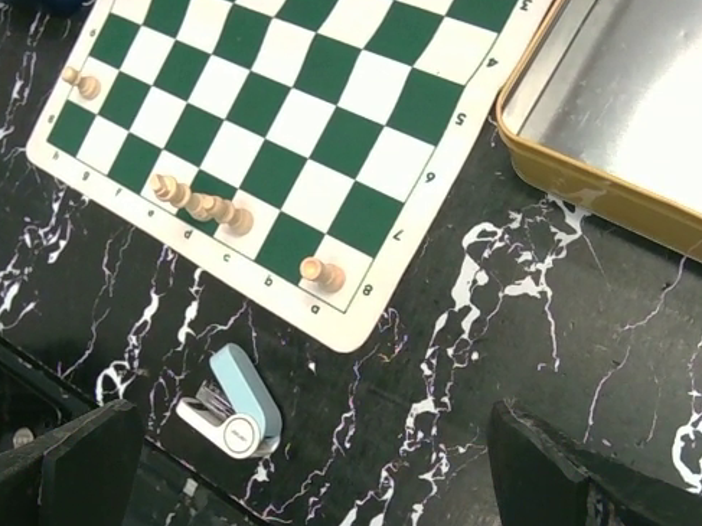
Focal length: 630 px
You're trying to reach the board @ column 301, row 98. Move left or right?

left

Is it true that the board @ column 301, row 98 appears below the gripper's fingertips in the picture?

no

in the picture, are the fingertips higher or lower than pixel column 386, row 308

lower

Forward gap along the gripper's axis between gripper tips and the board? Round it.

30 cm

